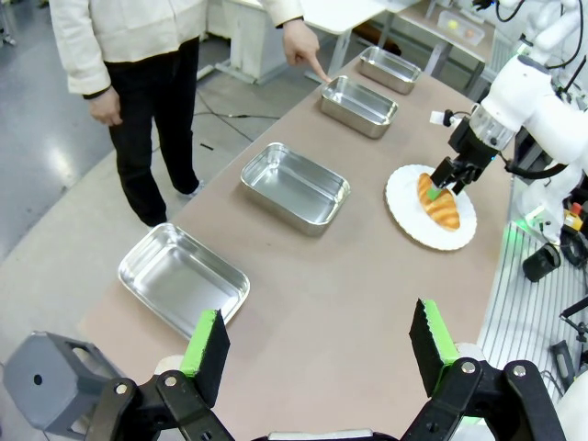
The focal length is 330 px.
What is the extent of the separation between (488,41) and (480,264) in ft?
6.01

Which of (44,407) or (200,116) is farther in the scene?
(200,116)

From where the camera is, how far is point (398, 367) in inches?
19.62

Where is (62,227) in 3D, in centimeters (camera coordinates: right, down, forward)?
(-120.6, 1.0, 144.4)

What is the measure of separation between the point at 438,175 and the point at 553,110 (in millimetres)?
261

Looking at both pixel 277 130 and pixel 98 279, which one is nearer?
pixel 277 130

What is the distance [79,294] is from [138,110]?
3.039 feet

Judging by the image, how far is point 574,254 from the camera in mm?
876

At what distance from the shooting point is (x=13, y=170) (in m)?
1.54

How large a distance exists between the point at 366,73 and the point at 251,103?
53.82 inches

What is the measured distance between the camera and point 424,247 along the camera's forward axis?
63.4cm

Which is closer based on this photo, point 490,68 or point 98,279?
point 98,279

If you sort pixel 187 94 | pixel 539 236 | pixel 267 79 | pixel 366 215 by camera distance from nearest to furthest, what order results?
pixel 366 215 → pixel 539 236 → pixel 187 94 → pixel 267 79

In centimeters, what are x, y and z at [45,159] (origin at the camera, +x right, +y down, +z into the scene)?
(-153.5, -40.8, 163.0)

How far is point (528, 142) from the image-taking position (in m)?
1.73

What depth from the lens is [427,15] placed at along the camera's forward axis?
1.57 meters

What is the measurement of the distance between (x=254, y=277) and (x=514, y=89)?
1.787 ft

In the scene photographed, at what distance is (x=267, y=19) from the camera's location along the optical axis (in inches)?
73.59

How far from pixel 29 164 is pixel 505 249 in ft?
7.99

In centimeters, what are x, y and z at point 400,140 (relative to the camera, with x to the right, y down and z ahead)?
(26.9, -21.6, 79.7)

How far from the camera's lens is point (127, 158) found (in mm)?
1076

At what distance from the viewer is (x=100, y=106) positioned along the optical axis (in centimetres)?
69.2

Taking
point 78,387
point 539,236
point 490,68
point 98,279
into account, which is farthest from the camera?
point 490,68
